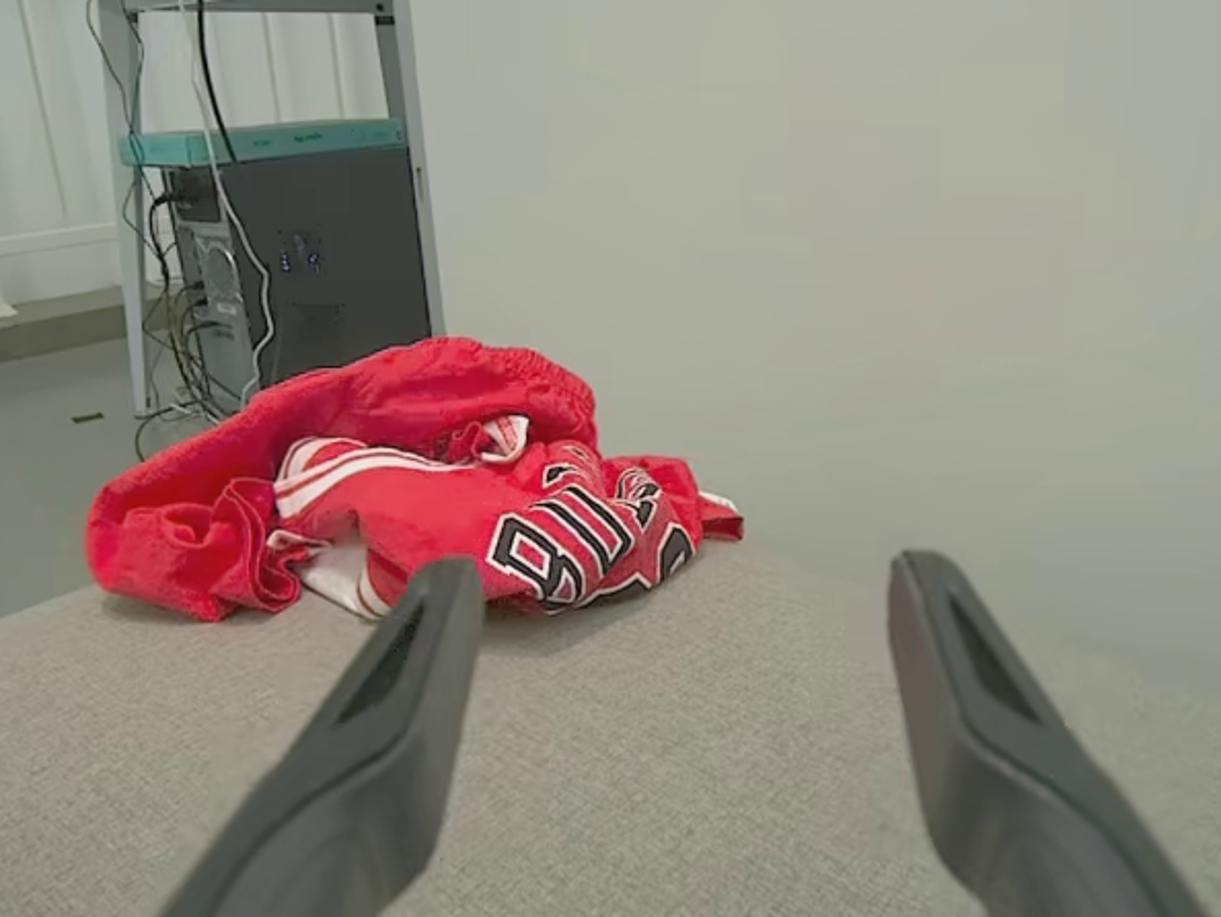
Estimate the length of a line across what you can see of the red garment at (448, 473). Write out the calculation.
Real span ≈ 27.3 cm
Edges: (107, 485), (684, 465)
Apparent span = √((684 - 107)² + (485 - 465)²) = 577 px
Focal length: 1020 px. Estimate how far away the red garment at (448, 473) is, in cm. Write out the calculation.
Depth = focal length · real span / apparent span = 1020 · 27.3 / 577 = 48.3 cm
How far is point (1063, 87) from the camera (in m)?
0.60
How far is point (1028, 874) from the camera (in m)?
0.07
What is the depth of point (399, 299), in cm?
191.2
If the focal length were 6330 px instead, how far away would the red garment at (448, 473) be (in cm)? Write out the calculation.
Depth = focal length · real span / apparent span = 6330 · 27.3 / 577 = 299.5 cm
